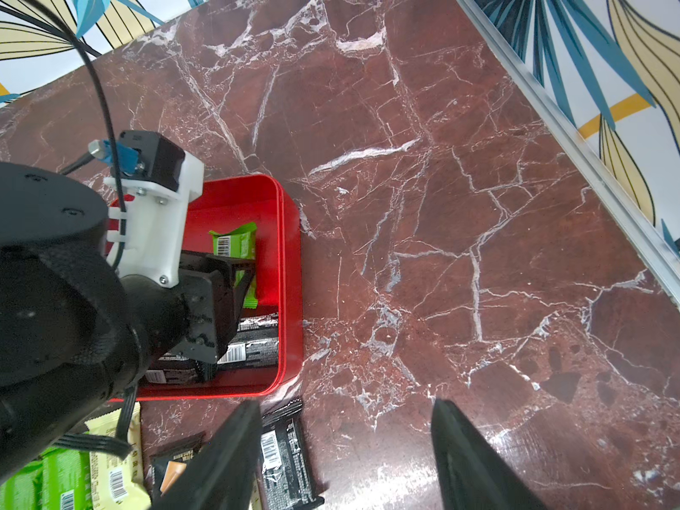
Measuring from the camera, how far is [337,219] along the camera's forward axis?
0.317 m

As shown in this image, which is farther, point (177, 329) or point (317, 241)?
point (317, 241)

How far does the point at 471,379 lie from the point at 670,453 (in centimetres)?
15.3

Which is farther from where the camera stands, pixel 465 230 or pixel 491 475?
pixel 465 230

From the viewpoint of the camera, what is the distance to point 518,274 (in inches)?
10.79

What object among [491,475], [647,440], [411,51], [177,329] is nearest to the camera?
[491,475]

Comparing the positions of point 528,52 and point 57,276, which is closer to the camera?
point 57,276

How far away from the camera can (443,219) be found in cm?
29.8

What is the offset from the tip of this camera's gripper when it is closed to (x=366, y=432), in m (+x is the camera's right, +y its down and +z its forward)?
(0.023, 0.102, 0.169)

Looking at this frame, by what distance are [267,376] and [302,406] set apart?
4.3cm

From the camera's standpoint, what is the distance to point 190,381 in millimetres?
281

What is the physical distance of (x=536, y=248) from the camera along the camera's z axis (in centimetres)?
27.7

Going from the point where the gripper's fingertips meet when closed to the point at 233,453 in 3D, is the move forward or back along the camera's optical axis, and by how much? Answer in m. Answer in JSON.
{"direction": "back", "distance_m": 0.022}

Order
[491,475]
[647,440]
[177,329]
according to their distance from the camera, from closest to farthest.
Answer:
[491,475], [177,329], [647,440]

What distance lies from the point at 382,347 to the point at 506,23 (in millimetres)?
424

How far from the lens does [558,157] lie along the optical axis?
293 millimetres

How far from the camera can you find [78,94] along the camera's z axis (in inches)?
16.79

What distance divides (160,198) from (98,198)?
0.252ft

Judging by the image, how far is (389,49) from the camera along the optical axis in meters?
0.356

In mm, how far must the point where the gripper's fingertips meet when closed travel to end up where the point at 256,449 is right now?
31

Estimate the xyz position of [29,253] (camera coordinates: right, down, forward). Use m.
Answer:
(-0.100, 0.000, 0.094)

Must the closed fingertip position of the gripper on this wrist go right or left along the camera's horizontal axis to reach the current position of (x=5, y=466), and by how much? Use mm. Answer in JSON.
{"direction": "left", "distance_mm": 134}

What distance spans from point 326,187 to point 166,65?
12.11 inches

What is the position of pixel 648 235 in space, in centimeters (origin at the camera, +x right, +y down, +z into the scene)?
(33.2, -2.0, 30.3)

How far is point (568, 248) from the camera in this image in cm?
27.2

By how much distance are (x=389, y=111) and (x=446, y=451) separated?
0.331 meters

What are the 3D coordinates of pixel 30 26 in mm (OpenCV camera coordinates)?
(-436, -301, 404)
